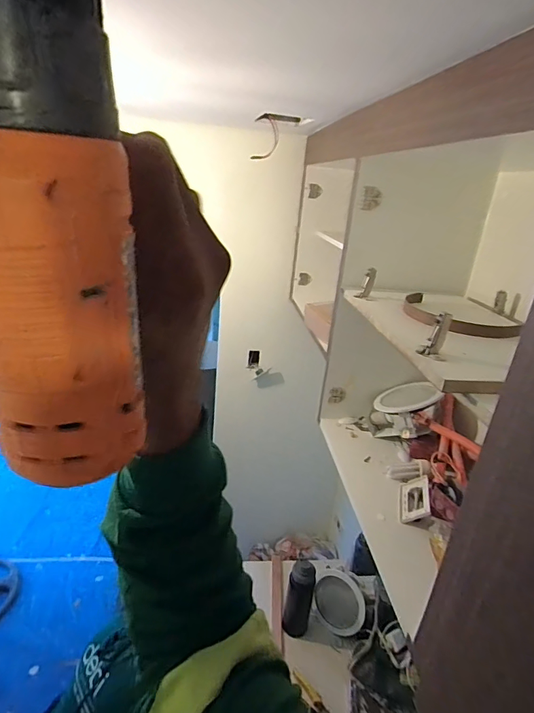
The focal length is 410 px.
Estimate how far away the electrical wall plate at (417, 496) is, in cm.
93.2
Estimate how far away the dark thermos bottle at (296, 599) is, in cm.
125.0
